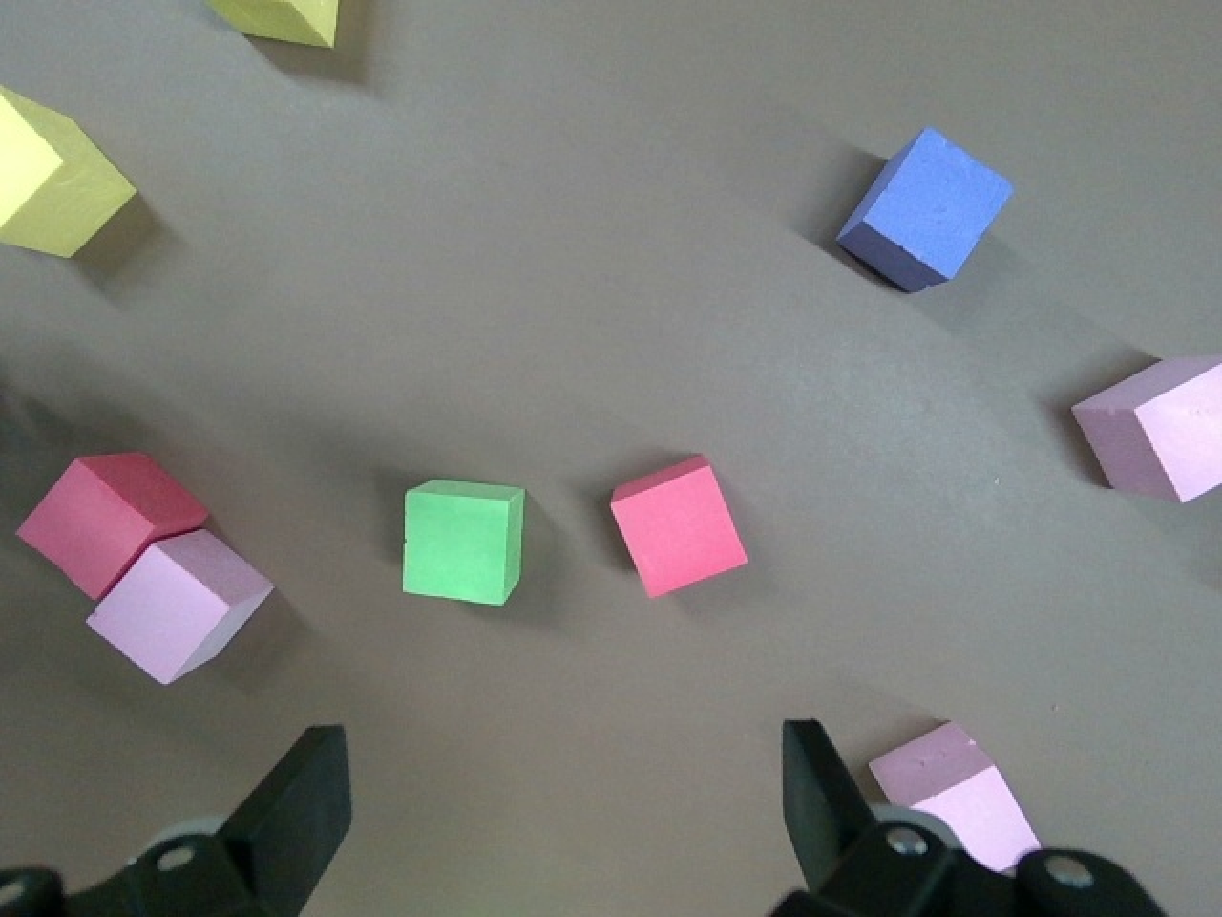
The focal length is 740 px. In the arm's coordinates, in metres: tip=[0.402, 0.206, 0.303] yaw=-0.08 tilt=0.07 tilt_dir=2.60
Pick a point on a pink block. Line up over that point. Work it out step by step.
Pink block: pixel (673, 514)
Spot straight below the gripper: (620, 531)
Error right in the picture: about 0.028 m
Error up in the picture: about 0.009 m
Picture right, in the arm's axes = (cos(yaw), sin(yaw)) = (cos(-0.08), sin(-0.08)) = (0.997, -0.080)
Picture up, in the arm's axes = (-sin(yaw), cos(yaw)) = (0.080, 0.997)
Move = error right * picture right + error up * picture up = 0.028 * (0.997, -0.080) + 0.009 * (0.080, 0.997) = (0.029, 0.007) m
New position = tip + move = (0.402, 0.206) + (0.029, 0.007) = (0.431, 0.213) m
Distance to move = sqrt(0.029^2 + 0.007^2) = 0.030 m
Lined up already (within 0.02 m)? 0.030 >= 0.02, so no
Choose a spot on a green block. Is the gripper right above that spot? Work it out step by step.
Green block: pixel (461, 526)
Spot straight below the gripper: (620, 531)
Error right in the picture: about -0.090 m
Error up in the picture: about 0.003 m
Picture right, in the arm's axes = (cos(yaw), sin(yaw)) = (cos(-0.08), sin(-0.08)) = (0.997, -0.080)
Picture up, in the arm's axes = (-sin(yaw), cos(yaw)) = (0.080, 0.997)
Move = error right * picture right + error up * picture up = -0.090 * (0.997, -0.080) + 0.003 * (0.080, 0.997) = (-0.089, 0.010) m
New position = tip + move = (0.402, 0.206) + (-0.089, 0.010) = (0.313, 0.216) m
Distance to move = sqrt((-0.089)^2 + 0.010^2) = 0.090 m
Lined up (within 0.02 m)? 0.090 >= 0.02, so no
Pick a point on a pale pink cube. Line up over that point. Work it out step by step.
Pale pink cube: pixel (1152, 428)
Spot straight below the gripper: (620, 531)
Error right in the picture: about 0.288 m
Error up in the picture: about 0.055 m
Picture right, in the arm's axes = (cos(yaw), sin(yaw)) = (cos(-0.08), sin(-0.08)) = (0.997, -0.080)
Picture up, in the arm's axes = (-sin(yaw), cos(yaw)) = (0.080, 0.997)
Move = error right * picture right + error up * picture up = 0.288 * (0.997, -0.080) + 0.055 * (0.080, 0.997) = (0.292, 0.032) m
New position = tip + move = (0.402, 0.206) + (0.292, 0.032) = (0.694, 0.238) m
Distance to move = sqrt(0.292^2 + 0.032^2) = 0.294 m
Lined up already (within 0.02 m)? 0.294 >= 0.02, so no
